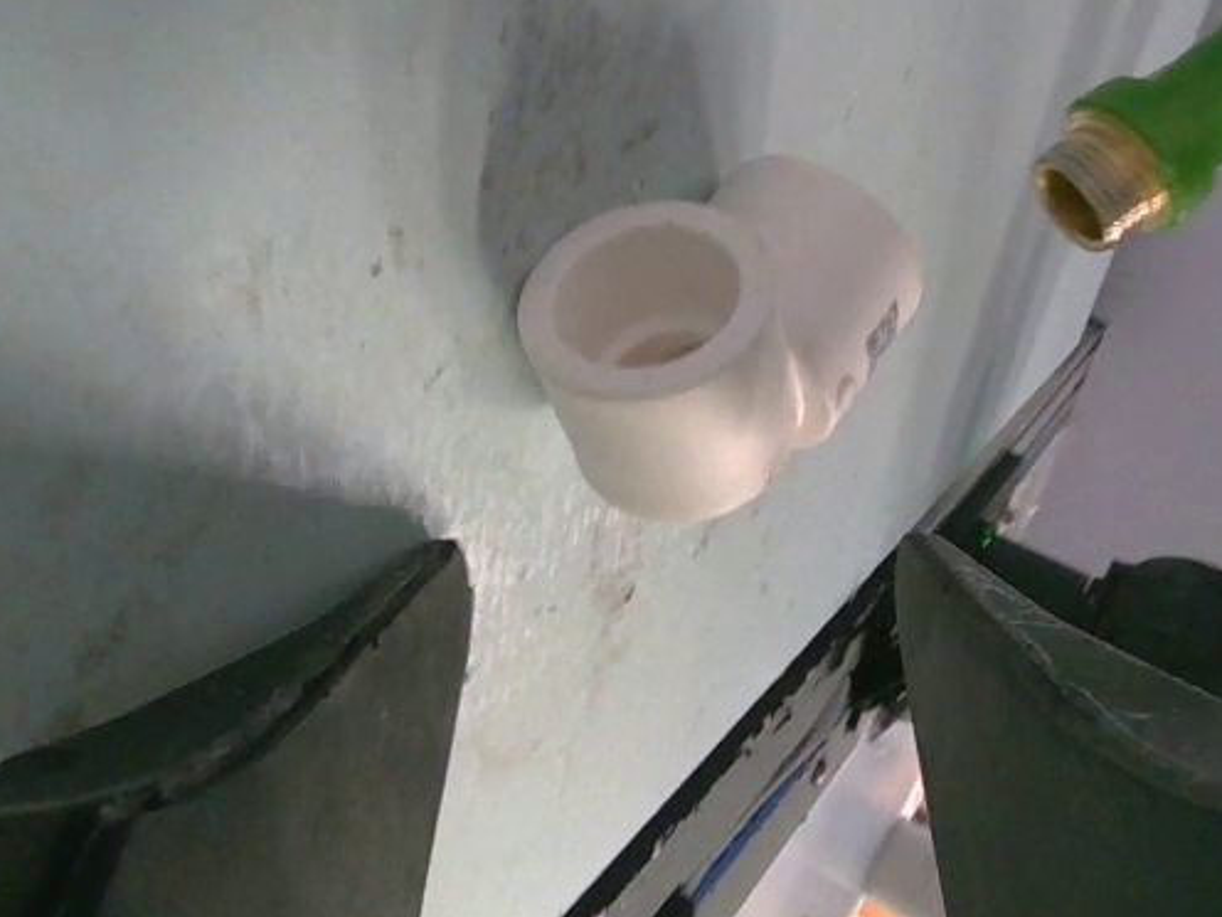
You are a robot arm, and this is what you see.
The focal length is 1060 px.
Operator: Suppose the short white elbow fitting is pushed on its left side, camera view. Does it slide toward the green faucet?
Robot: yes
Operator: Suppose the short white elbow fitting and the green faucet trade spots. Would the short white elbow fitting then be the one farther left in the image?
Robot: no
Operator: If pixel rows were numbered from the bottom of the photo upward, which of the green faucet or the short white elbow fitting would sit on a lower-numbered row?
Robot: the short white elbow fitting
